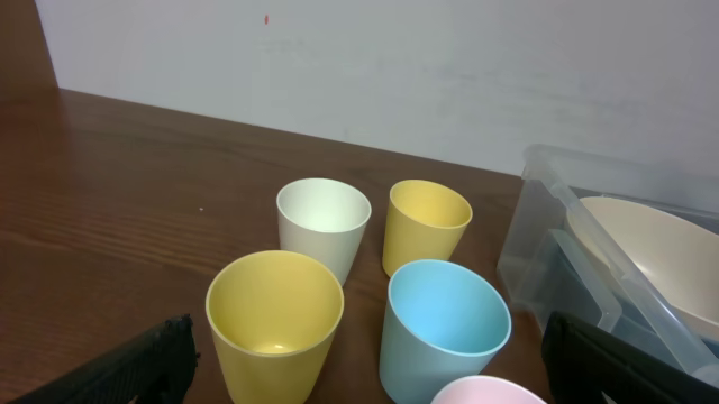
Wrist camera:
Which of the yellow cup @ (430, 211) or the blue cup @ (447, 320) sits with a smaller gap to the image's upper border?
The yellow cup

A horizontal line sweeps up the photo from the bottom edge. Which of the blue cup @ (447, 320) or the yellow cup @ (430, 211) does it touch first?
The blue cup

